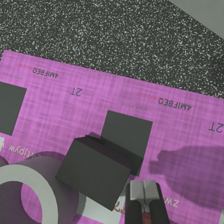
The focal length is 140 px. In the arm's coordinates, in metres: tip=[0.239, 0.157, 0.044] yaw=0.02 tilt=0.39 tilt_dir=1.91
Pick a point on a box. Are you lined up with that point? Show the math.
Box: at (95, 171)
Going straight down, the gripper lands at: (145, 164)
Gap right in the image ≈ -0.058 m
Gap up in the image ≈ -0.001 m
Image right, in the arm's axes = (cos(yaw), sin(yaw)) = (cos(0.02), sin(0.02)) = (1.000, 0.020)
Image up, in the arm's axes = (-sin(yaw), cos(yaw)) = (-0.020, 1.000)
Move = gap right * image right + gap up * image up = -0.058 * (1.000, 0.020) + (-0.001) * (-0.020, 1.000) = (-0.058, -0.002) m
Goal = tip + move = (0.239, 0.157) + (-0.058, -0.002) = (0.181, 0.155) m
Distance to move = sqrt((-0.058)^2 + (-0.002)^2) = 0.058 m
Lined up (within 0.02 m)? 0.058 >= 0.02, so no
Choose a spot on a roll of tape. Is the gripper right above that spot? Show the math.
Roll of tape: at (40, 181)
Going straight down, the gripper lands at: (145, 164)
Gap right in the image ≈ -0.118 m
Gap up in the image ≈ -0.009 m
Image right, in the arm's axes = (cos(yaw), sin(yaw)) = (cos(0.02), sin(0.02)) = (1.000, 0.020)
Image up, in the arm's axes = (-sin(yaw), cos(yaw)) = (-0.020, 1.000)
Move = gap right * image right + gap up * image up = -0.118 * (1.000, 0.020) + (-0.009) * (-0.020, 1.000) = (-0.118, -0.011) m
Goal = tip + move = (0.239, 0.157) + (-0.118, -0.011) = (0.121, 0.146) m
Distance to move = sqrt((-0.118)^2 + (-0.011)^2) = 0.119 m
Lined up (within 0.02 m)? 0.119 >= 0.02, so no
